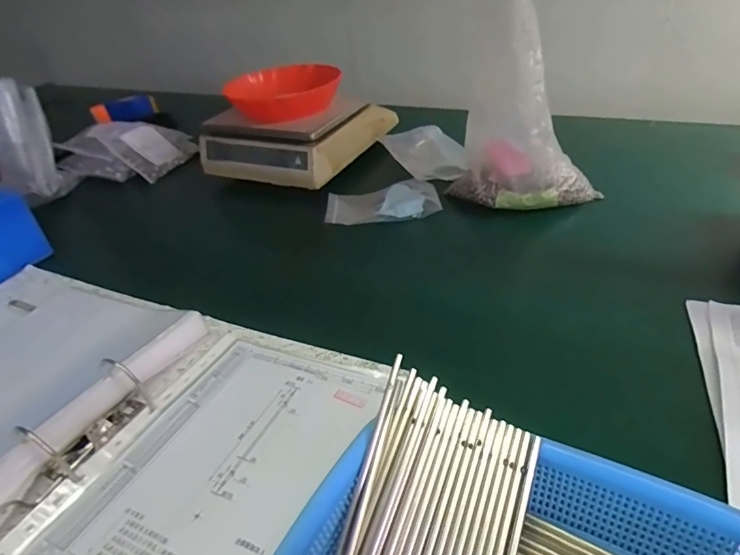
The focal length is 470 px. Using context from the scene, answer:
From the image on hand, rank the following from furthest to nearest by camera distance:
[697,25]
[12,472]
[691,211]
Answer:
[697,25], [691,211], [12,472]

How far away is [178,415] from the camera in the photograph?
462mm

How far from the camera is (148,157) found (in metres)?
0.943

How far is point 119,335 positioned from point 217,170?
39.8 centimetres

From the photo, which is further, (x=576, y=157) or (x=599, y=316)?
(x=576, y=157)

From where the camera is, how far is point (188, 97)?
1127 mm

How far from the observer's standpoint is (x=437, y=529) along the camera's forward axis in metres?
0.308

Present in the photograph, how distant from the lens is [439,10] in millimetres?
1652

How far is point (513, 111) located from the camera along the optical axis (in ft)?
2.027

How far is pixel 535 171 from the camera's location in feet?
2.179

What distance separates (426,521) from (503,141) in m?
0.513

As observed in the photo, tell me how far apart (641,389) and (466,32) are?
1.564 meters

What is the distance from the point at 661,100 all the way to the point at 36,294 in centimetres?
185.7

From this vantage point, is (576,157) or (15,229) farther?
(576,157)

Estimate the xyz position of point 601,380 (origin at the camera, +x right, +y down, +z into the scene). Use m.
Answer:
(0.339, 0.151, 0.659)

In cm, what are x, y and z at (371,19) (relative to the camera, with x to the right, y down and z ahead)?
(1.0, -86.8, 159.6)

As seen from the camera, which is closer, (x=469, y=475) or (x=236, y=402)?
(x=469, y=475)

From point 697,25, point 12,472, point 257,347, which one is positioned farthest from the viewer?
point 697,25

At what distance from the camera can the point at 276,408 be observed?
1.515ft

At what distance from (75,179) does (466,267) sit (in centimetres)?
70.8

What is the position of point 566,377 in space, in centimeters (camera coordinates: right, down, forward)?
(29.7, 15.0, 68.3)

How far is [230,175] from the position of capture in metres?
0.843

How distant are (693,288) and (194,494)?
0.654 metres
